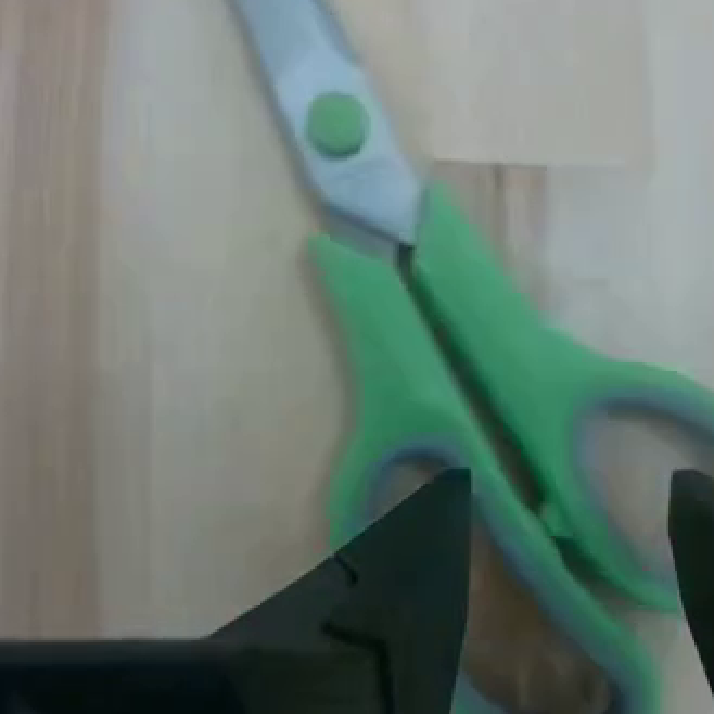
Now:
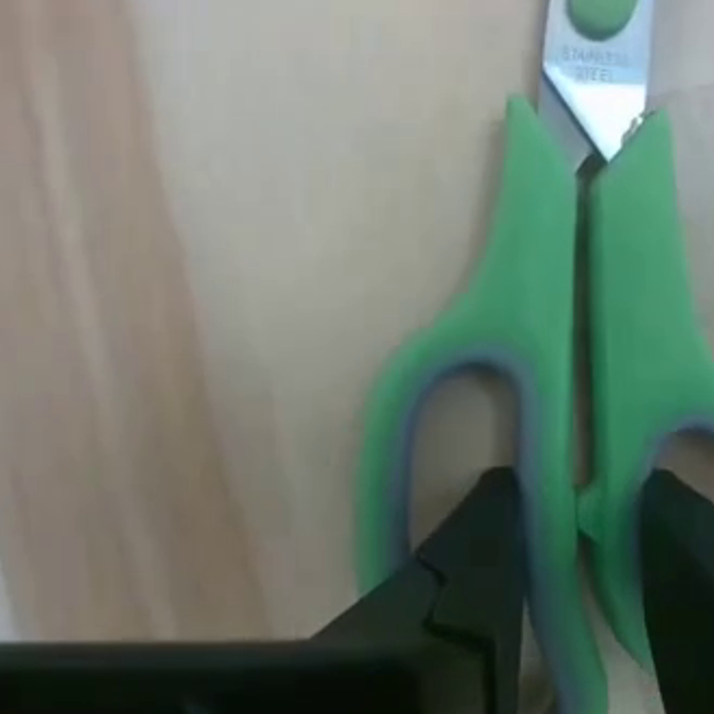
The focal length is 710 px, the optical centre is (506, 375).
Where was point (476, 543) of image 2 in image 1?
on the gripper
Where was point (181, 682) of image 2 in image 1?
on the gripper
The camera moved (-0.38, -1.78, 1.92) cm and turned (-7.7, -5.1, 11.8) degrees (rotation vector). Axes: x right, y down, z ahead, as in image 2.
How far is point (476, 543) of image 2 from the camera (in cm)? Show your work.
Same point in image 1: it moves with the camera, so can't triangulate
Estimated depth ≈ 7.9 cm
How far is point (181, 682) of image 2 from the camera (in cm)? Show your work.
Same point in image 1: it moves with the camera, so can't triangulate
Estimated depth ≈ 3.6 cm
